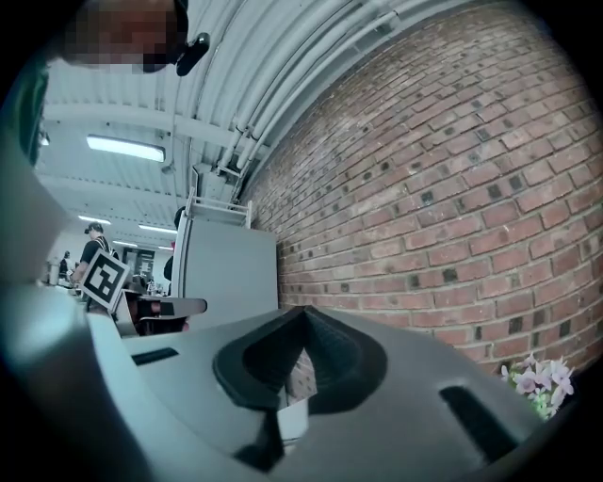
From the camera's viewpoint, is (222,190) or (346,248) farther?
(222,190)

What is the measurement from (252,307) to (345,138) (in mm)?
1001

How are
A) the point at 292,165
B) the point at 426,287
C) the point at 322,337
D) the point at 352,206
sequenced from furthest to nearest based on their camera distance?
the point at 292,165 → the point at 352,206 → the point at 426,287 → the point at 322,337

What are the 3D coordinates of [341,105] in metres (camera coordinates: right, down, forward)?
(0.229, -0.796, 0.674)

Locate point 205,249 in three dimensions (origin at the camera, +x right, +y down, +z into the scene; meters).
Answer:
(-0.480, 0.063, 0.616)

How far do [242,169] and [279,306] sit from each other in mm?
1578

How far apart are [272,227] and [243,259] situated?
437 millimetres

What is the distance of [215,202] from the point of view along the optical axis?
1203mm

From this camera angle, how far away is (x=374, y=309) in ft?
1.411

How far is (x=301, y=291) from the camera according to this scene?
0.735 meters

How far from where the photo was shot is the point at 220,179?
178.0cm

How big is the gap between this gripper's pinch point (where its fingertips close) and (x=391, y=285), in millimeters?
427

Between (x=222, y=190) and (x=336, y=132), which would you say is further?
(x=222, y=190)

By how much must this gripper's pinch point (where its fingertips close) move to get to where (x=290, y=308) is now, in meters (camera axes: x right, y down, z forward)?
(-0.072, 0.377, 0.684)

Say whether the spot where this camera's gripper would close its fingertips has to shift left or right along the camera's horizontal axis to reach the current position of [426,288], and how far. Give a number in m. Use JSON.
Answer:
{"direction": "right", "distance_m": 0.357}

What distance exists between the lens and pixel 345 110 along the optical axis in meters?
0.646

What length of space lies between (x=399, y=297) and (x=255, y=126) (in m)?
1.580

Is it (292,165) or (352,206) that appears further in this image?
(292,165)

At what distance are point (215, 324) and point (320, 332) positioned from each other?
0.718 m

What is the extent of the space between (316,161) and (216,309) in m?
0.959

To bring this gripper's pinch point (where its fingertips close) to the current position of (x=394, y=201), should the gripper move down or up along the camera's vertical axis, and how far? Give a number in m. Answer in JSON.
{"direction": "up", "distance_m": 0.170}

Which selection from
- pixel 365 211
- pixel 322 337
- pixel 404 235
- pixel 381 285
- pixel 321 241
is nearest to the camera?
pixel 322 337

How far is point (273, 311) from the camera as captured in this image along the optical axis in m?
0.746

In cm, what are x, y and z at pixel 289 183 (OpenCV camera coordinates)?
(-10.4, -38.9, 100.4)

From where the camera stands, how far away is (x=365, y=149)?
0.537 meters

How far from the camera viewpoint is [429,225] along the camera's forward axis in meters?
0.338

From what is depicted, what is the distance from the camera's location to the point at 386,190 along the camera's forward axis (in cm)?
45.6
